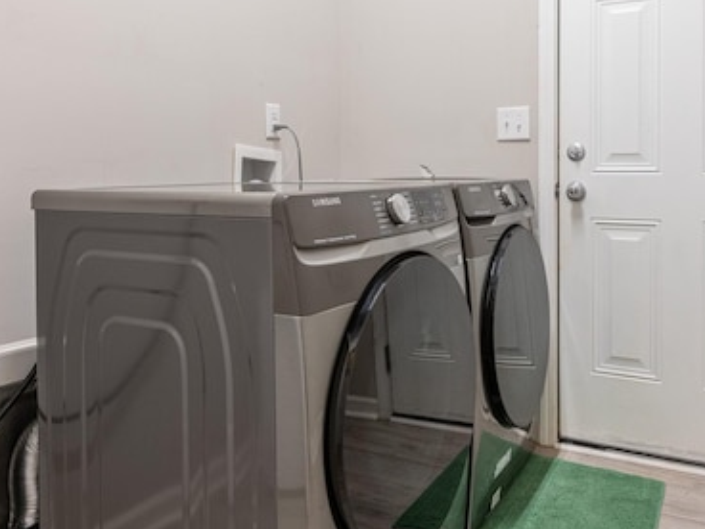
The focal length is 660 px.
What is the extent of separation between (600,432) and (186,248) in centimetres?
176

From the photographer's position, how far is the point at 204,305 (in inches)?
42.0

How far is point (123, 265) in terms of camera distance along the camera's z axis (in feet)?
3.81

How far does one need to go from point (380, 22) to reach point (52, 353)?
1790mm

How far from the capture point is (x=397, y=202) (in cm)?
124

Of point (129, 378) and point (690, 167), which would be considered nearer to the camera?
point (129, 378)

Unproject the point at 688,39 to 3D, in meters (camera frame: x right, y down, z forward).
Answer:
(1.04, -0.70, 2.05)

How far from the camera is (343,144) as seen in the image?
2633 mm

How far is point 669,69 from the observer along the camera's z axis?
6.83 feet

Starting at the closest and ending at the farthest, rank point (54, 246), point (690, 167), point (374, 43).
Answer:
point (54, 246), point (690, 167), point (374, 43)

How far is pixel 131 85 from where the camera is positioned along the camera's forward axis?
166 cm

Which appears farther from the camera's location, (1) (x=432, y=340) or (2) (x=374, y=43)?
(2) (x=374, y=43)

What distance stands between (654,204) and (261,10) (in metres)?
1.43

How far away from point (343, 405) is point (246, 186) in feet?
1.74

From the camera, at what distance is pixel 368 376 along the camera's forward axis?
3.61 feet

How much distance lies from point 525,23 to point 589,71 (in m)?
0.27

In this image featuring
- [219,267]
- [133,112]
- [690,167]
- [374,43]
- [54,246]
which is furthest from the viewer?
[374,43]

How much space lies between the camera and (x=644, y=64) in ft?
6.93

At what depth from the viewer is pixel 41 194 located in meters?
1.28

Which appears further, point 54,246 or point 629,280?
point 629,280

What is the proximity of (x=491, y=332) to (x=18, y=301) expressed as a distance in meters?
1.08

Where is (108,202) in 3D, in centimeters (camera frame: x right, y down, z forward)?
(-44, -11, 117)

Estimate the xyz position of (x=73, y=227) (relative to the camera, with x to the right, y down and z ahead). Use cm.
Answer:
(-53, -7, 123)
